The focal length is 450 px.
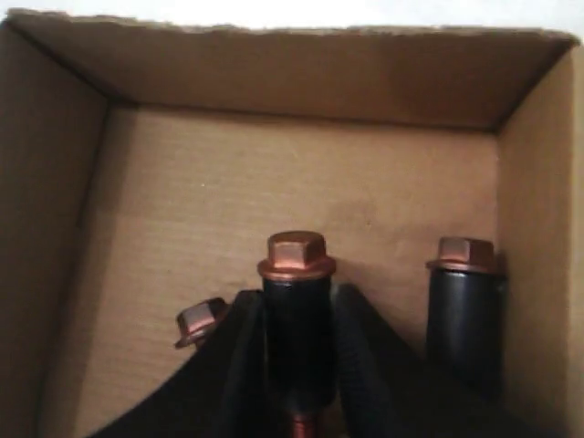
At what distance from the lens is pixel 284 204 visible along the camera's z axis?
0.155m

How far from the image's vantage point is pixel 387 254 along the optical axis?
0.146 metres

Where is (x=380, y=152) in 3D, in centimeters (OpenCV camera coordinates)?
(2.9, -1.6, 15.5)

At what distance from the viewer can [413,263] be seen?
144mm

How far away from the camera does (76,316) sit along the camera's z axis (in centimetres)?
15.8

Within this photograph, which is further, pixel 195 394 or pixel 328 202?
pixel 328 202

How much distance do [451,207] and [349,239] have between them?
35 mm

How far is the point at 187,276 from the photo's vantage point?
0.506 feet

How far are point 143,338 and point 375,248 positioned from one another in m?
0.083

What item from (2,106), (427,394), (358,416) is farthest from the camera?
(2,106)

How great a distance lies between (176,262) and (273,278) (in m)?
0.060

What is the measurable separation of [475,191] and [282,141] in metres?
0.067

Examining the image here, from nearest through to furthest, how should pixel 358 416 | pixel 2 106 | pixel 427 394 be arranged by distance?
pixel 427 394, pixel 358 416, pixel 2 106

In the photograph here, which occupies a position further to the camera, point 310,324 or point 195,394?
point 310,324

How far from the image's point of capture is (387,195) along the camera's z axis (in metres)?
0.151

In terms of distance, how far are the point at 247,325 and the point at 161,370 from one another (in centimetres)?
6.2

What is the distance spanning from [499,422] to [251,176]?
11.1 centimetres

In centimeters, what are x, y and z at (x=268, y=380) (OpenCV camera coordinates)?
(-0.7, 4.5, 11.2)

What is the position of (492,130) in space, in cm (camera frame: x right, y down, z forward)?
(6.6, -2.3, 15.1)

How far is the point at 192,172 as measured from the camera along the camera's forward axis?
163 millimetres

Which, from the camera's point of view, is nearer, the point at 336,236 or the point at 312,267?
the point at 312,267

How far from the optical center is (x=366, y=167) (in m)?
0.154

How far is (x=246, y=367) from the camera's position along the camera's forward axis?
0.095m
